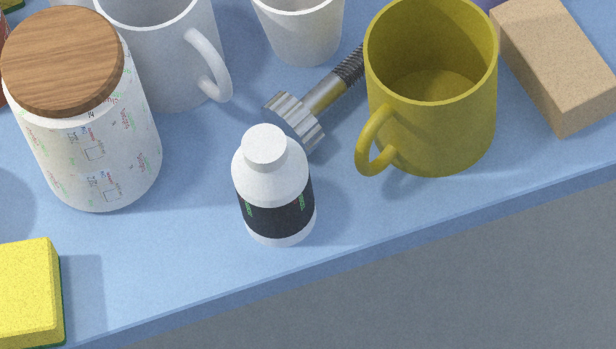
The bottle near [274, 187] appears at a camera distance of 1082 mm.
The distance between the camera and the bolt near [314, 103] comes out to 1165 mm.
From the bottle near [274, 187] to the bolt near [314, 103] it is 105 mm.
The distance from the camera to the mug near [172, 50] is 1137 mm.
